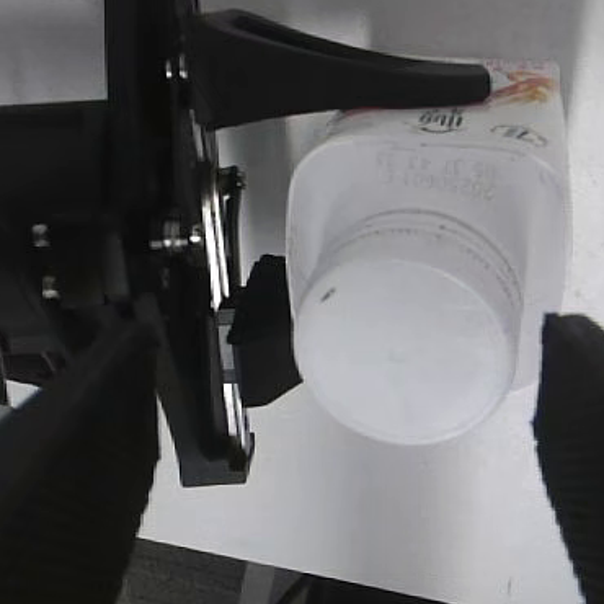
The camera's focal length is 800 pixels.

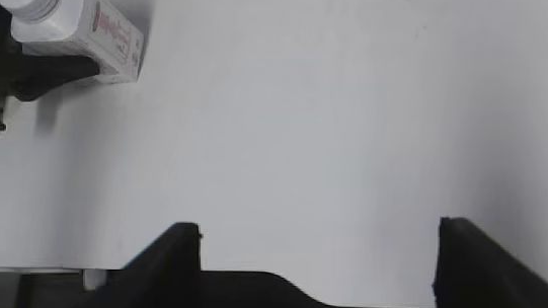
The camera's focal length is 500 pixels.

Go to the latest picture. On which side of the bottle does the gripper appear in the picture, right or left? right
